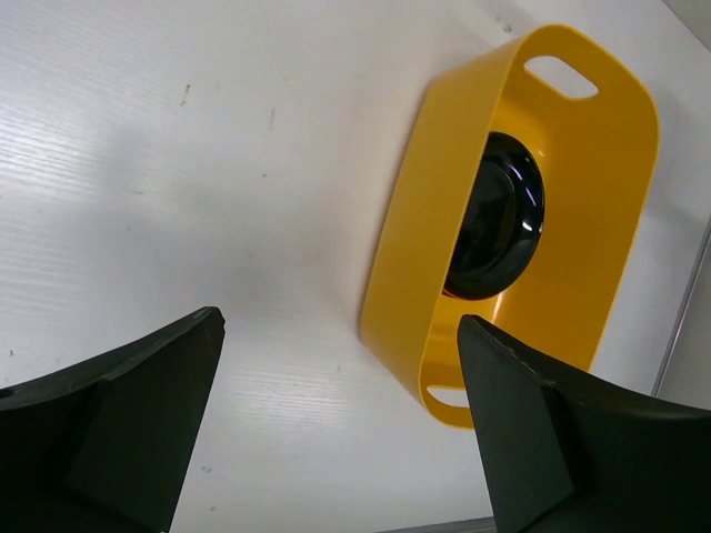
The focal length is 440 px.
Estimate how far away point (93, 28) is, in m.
0.27
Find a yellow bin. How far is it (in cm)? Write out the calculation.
Position in the image: (593, 144)
Edges: (394, 190), (625, 262)
Span in the image = √((625 − 394)² + (262 − 190)²) = 242 px
Actual span ≈ 22.5 cm
Distance = focal length × actual span / span in the image = 440 × 22.5 / 242 = 40.9 cm
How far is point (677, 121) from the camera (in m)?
0.60
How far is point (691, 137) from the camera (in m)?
0.62
